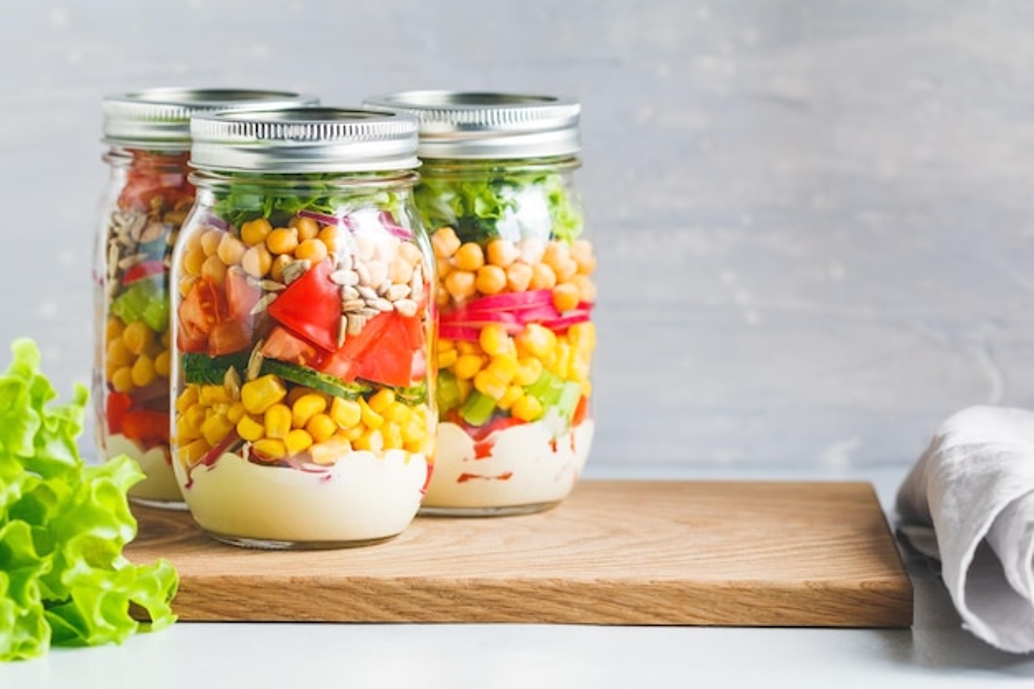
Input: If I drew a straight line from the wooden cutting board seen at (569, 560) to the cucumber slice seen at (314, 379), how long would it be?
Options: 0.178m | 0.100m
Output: 0.100m
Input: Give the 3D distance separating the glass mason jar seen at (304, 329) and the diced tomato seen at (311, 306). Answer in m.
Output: 0.007m.
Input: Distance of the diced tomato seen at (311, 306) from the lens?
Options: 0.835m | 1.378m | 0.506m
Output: 0.835m
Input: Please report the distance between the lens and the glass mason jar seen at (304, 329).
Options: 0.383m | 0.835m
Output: 0.835m
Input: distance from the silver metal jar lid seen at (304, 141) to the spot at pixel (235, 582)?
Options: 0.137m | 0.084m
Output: 0.137m
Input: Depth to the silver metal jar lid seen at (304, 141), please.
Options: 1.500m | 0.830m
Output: 0.830m
